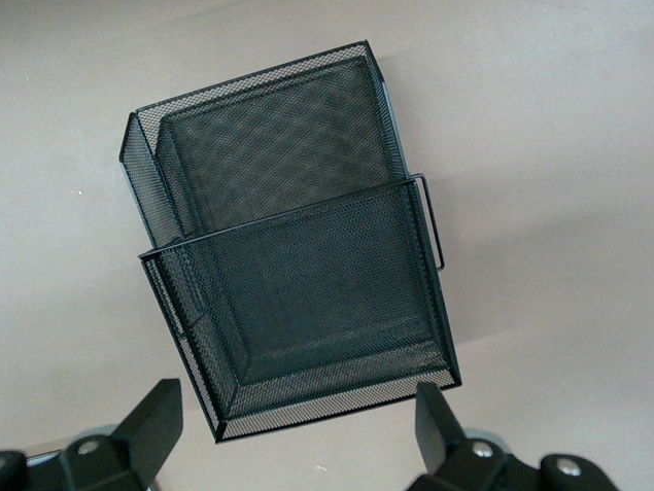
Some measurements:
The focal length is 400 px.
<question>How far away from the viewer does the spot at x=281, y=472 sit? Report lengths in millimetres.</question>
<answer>572 millimetres</answer>
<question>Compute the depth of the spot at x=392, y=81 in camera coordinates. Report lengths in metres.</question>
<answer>0.454 metres</answer>
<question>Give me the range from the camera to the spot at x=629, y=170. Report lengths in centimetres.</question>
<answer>46.8 centimetres</answer>
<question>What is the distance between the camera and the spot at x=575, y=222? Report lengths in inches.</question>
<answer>19.0 inches</answer>
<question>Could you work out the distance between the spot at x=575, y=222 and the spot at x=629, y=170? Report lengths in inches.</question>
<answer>3.3 inches</answer>
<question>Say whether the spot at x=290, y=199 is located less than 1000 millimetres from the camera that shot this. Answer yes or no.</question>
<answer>yes</answer>
